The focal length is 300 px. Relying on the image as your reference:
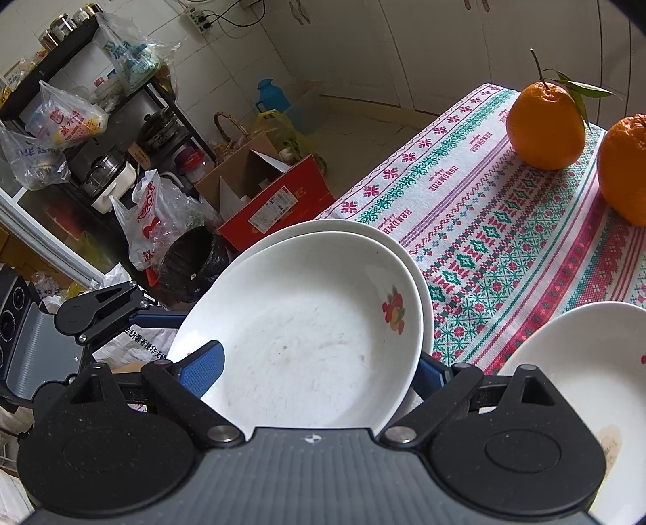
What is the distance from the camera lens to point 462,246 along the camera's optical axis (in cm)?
20.8

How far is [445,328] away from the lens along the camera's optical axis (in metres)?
0.184

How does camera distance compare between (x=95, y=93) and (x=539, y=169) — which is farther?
(x=95, y=93)

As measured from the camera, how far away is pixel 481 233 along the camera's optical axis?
206 millimetres

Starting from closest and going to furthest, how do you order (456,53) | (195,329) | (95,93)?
1. (195,329)
2. (456,53)
3. (95,93)

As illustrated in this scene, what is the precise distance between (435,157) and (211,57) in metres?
1.549

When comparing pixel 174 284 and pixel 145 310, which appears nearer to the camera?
pixel 145 310

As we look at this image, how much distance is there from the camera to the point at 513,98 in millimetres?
264

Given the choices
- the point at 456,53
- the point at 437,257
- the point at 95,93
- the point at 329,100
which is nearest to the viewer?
the point at 437,257

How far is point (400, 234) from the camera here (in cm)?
23.6

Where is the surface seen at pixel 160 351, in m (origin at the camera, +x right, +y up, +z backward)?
(-0.441, -0.216, -0.778)

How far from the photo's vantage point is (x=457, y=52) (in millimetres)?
686

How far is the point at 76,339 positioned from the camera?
0.185 metres

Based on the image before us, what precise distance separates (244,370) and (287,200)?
0.649 meters

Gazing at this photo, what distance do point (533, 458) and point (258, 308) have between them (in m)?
0.175

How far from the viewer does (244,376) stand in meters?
0.173

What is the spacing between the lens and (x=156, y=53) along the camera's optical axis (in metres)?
0.746

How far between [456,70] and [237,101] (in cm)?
115.9

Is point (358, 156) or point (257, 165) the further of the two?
point (358, 156)

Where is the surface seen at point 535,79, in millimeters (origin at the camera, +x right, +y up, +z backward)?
(644, 571, -542)

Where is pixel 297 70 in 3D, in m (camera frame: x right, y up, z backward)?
(-0.088, 1.178, -1.418)

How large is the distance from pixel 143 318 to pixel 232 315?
0.091m

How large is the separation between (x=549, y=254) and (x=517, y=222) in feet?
0.124
